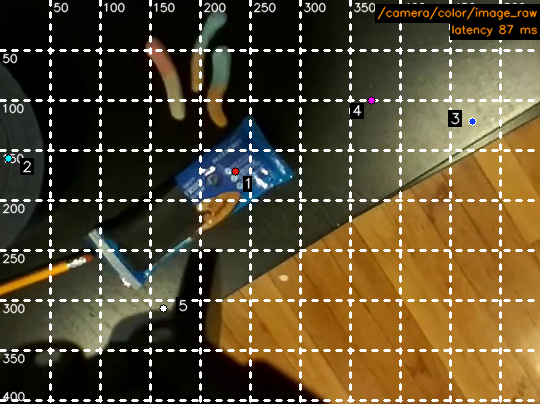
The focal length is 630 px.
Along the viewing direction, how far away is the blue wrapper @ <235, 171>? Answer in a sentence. From the lens, the blue wrapper @ <235, 171> is about 0.414 metres away.
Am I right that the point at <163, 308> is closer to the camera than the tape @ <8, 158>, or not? no
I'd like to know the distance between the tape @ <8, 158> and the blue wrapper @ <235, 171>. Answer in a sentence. Going straight from the tape @ <8, 158> to the blue wrapper @ <235, 171> covers 0.141 metres.
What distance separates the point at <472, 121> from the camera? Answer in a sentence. Along the camera's viewing axis, the point at <472, 121> is 0.408 metres out.
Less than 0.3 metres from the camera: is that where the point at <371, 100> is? no
